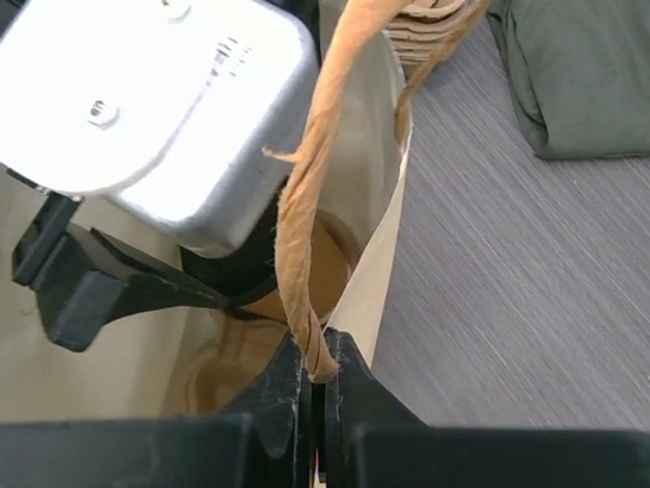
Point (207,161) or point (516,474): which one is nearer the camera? point (516,474)
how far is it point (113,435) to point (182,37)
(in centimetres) 6.8 centimeters
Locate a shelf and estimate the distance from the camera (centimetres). I'd need a view that shows the shelf, and this one doesn't.
